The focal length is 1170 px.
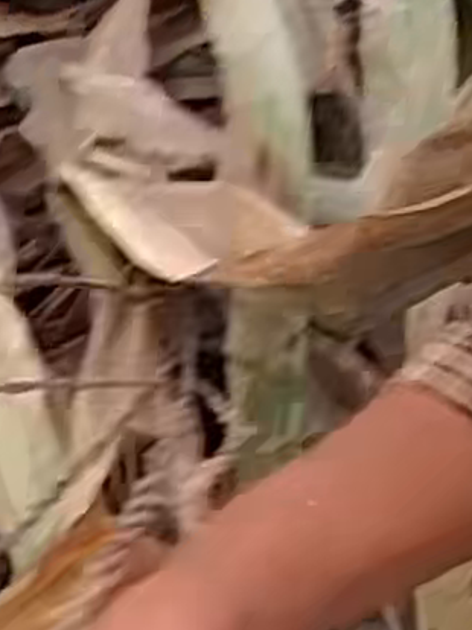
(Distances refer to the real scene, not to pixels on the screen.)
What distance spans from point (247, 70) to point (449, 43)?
0.578ft

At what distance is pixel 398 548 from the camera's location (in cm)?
32.9

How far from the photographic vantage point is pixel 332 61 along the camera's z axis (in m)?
0.848

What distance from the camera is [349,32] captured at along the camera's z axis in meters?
0.854

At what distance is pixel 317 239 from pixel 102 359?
13.8cm

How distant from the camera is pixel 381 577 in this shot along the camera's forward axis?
0.330 metres

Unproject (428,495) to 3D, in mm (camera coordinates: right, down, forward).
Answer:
(55, 51, 333)

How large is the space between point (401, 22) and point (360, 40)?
0.037 metres

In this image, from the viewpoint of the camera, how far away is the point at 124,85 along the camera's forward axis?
0.759m

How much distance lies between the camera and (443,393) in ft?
1.138

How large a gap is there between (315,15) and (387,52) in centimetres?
7.9

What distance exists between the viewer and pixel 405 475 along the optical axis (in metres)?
0.335

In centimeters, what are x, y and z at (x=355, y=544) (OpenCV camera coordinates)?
(3.4, 6.4, 32.5)

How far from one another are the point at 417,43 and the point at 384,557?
59.5cm

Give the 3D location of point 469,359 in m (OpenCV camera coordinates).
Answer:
(0.068, 0.014, 0.349)

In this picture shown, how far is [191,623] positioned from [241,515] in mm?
37

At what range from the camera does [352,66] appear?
2.773 feet

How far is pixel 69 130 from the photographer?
2.498 feet
